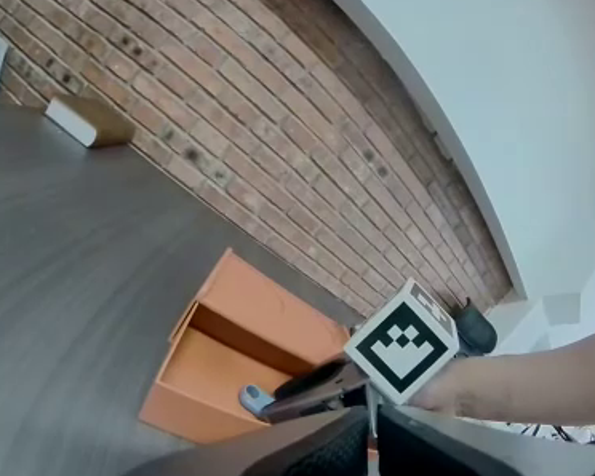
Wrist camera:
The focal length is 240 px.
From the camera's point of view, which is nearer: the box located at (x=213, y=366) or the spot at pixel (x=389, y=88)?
The box located at (x=213, y=366).
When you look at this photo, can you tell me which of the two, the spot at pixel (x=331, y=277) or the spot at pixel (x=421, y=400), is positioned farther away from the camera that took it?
The spot at pixel (x=331, y=277).
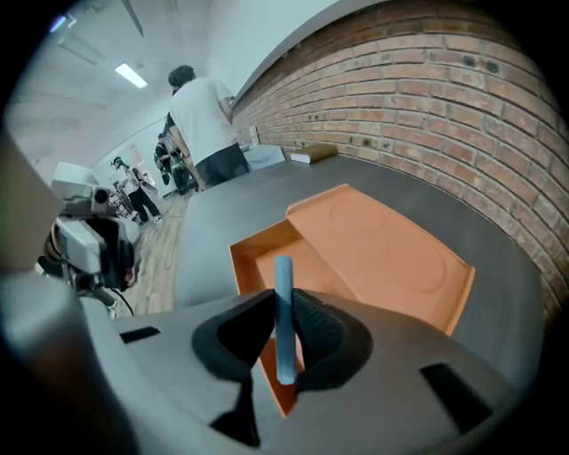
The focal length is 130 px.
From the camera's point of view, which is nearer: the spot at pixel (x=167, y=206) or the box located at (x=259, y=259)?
The box located at (x=259, y=259).
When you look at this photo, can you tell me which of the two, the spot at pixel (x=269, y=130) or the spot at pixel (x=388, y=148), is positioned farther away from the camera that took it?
The spot at pixel (x=269, y=130).
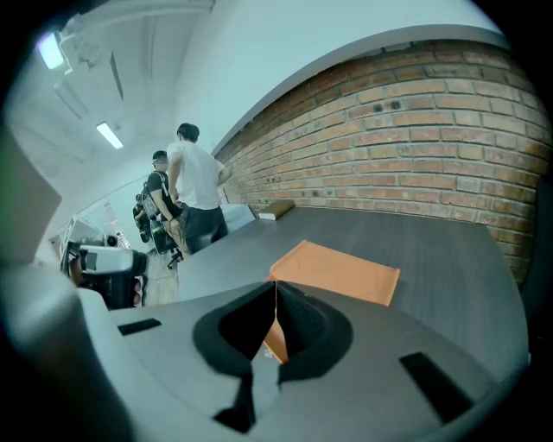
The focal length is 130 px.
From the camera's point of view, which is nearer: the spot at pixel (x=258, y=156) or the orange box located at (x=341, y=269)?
The orange box located at (x=341, y=269).
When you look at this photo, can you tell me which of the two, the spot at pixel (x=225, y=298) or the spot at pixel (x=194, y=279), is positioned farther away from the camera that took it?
The spot at pixel (x=194, y=279).
